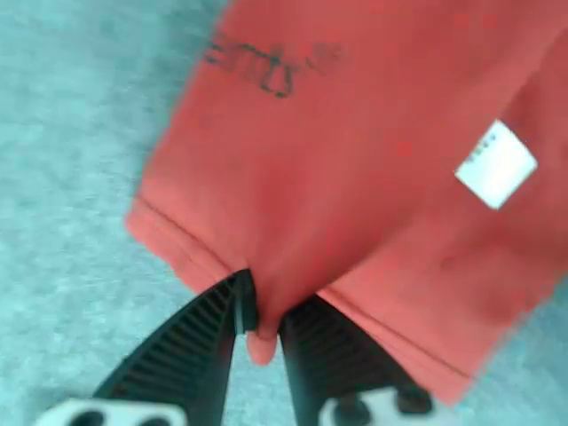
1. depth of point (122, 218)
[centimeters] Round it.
19 cm
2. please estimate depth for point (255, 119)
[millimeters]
163 mm
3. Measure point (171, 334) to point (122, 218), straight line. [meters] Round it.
0.11 m
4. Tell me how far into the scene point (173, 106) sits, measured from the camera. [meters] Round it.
0.17 m
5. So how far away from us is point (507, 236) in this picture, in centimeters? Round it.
16 cm
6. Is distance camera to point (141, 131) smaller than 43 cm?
yes
